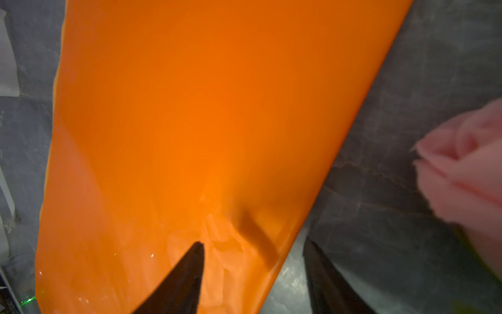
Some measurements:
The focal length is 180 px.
| delta to the orange paper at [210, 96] (gripper frame) | Left by 2.6 cm, then up by 6.6 cm, then forward by 5.2 cm |
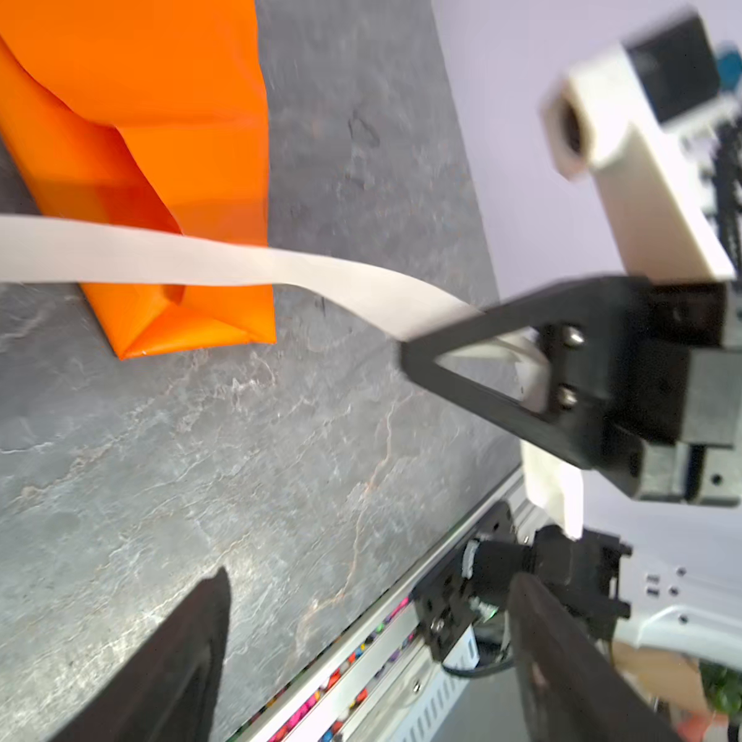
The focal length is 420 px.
| delta to the orange paper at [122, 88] (gripper frame) | Left by 12.5 cm, then up by 11.2 cm, then forward by 20.7 cm |
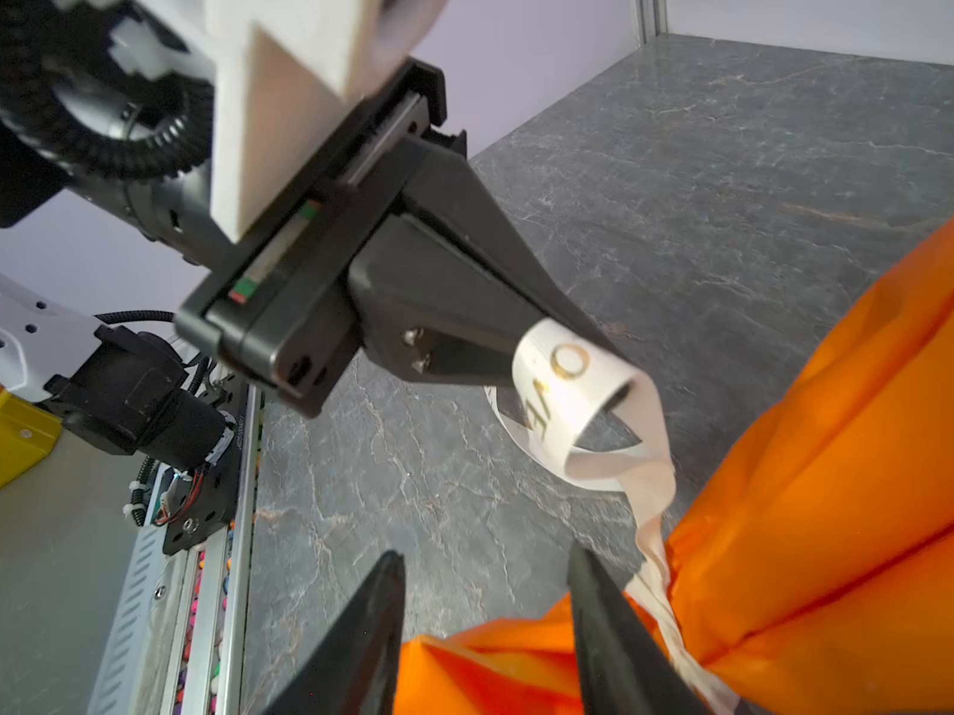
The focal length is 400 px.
| delta to the cream ribbon (gripper frame) | Right by 2.1 cm, then up by 3.8 cm, then forward by 2.1 cm |
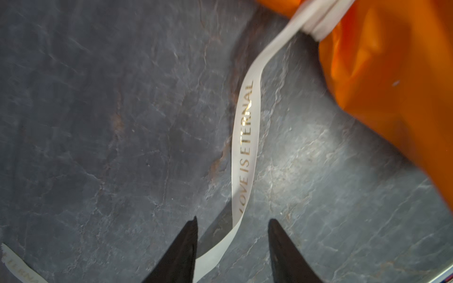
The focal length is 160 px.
| delta to the cream ribbon printed LOVE at [318, 15] (gripper frame) | Right by 5.2 cm, then up by 10.6 cm, then forward by 4.8 cm |
